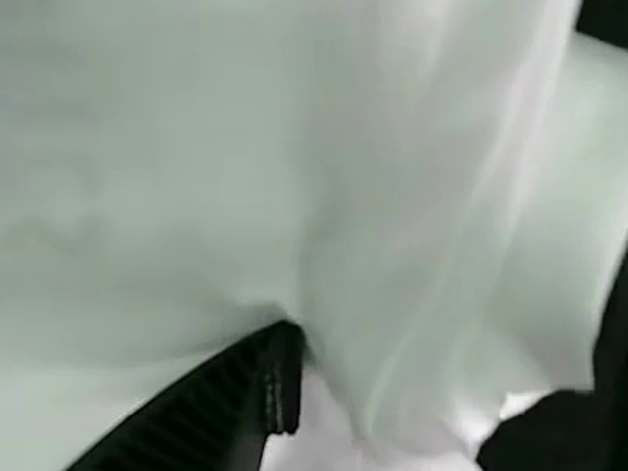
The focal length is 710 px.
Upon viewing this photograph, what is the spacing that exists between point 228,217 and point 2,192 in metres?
0.043

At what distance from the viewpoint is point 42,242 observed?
141 millimetres

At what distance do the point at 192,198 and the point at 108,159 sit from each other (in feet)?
0.056

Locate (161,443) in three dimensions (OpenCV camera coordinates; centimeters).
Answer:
(-2.3, 3.2, 10.8)

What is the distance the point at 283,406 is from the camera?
5.37 inches

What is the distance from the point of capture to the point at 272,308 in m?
0.148

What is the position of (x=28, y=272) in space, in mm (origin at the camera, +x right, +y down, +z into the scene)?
(-57, 7, 143)

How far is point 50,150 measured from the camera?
133 mm

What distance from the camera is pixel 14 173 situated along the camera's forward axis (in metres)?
0.135

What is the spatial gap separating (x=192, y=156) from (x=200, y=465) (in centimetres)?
5.7

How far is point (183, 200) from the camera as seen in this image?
0.450 feet

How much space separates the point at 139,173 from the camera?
0.135 meters

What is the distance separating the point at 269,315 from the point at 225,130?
0.041 meters

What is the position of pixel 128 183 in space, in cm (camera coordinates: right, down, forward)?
(-3.5, -1.0, 13.6)

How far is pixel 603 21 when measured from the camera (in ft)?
0.355

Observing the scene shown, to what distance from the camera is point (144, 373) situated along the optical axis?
0.153 m
